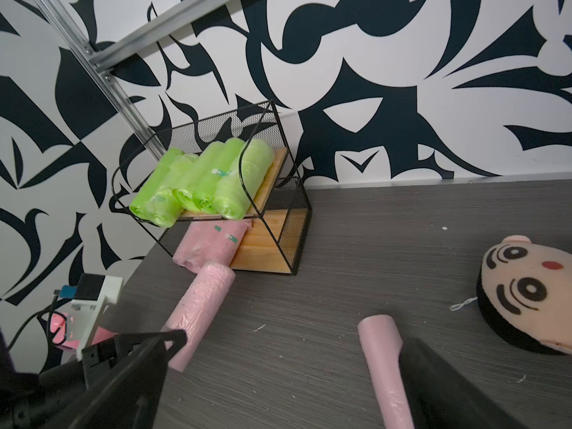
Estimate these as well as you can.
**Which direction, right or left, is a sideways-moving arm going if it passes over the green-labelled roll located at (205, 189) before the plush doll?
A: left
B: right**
B

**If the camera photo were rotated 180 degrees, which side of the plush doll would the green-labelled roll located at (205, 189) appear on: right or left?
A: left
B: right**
B

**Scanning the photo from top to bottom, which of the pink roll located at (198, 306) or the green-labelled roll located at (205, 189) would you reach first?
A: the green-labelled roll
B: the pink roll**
A

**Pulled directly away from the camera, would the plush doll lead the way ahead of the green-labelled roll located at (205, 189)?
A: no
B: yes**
A

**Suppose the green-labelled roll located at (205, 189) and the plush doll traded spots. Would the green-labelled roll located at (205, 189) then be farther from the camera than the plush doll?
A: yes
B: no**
B

